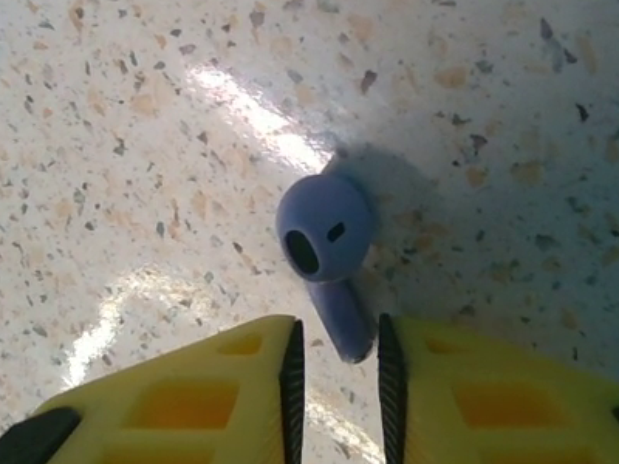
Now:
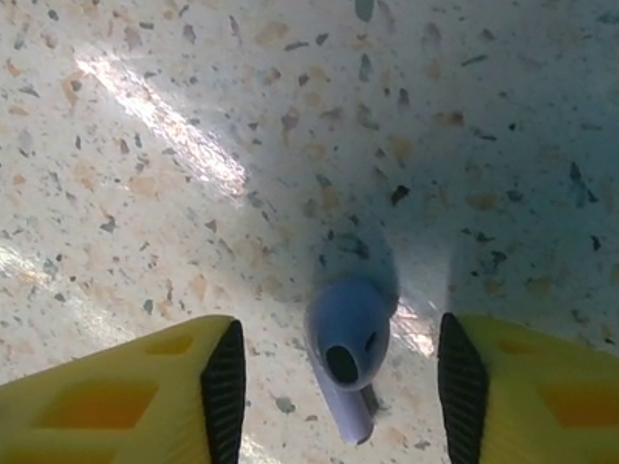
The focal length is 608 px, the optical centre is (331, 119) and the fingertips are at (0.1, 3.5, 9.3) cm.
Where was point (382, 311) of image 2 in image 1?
[358, 207]
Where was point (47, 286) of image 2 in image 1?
[78, 216]
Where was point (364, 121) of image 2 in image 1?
[324, 5]
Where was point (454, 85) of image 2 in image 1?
out of view
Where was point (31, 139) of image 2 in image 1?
[52, 72]
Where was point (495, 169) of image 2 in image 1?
[460, 38]
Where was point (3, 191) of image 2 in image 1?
[37, 125]
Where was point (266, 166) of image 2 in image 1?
[243, 68]
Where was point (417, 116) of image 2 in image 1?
out of view
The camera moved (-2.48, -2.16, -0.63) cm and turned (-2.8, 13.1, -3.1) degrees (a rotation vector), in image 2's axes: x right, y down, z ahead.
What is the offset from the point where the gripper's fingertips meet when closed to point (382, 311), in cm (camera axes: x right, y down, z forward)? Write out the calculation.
Same point in image 1: (358, 207)
Lens distortion: small
With the camera's turn undone = (358, 207) rotated by (2.8, -13.1, 3.1) degrees = (214, 176)
Parallax in x = 214 - 382 = -168 px
Pixels from centre = 214 - 331 = -117 px
Depth = (focal length * move right - pixels from centre * move ahead) / parallax = (608 * (-2.48) - (-117) * (-0.63)) / (-168) = (-1507.84 - 73.71) / (-168) = -1581.55 / (-168) = 9.4 cm
Right of the camera = (x - centre x) * depth / focal length = (382 - 331) * 9.4 / 608 = 0.8 cm
Down from the camera = (y - centre y) * depth / focal length = (311 - 119) * 9.4 / 608 = 3.0 cm
Offset = (right, down, depth) - fingertips = (0.8, 3.0, 9.4) - (0.1, 3.5, 9.3) = (0.7, -0.5, 0.1) cm
Would closing now pinch that exact spot? yes
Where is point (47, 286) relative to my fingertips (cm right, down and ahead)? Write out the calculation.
Same point in image 1: (78, 216)
Lens distortion: small
With the camera's turn undone = (78, 216) rotated by (2.8, -13.1, 3.1) degrees = (-108, 177)
Parallax in x = -108 - 47 = -155 px
Pixels from centre = -108 - 331 = -439 px
Depth = (focal length * move right - pixels from centre * move ahead) / parallax = (608 * (-2.48) - (-439) * (-0.63)) / (-155) = (-1507.84 - 276.57) / (-155) = -1784.41 / (-155) = 11.5 cm
Right of the camera = (x - centre x) * depth / focal length = (47 - 331) * 11.5 / 608 = -5.4 cm
Down from the camera = (y - centre y) * depth / focal length = (286 - 119) * 11.5 / 608 = 3.2 cm
Offset = (right, down, depth) - fingertips = (-5.4, 3.2, 11.5) - (0.1, 3.5, 9.3) = (-5.5, -0.3, 2.2) cm
Would closing now pinch that exact spot? no
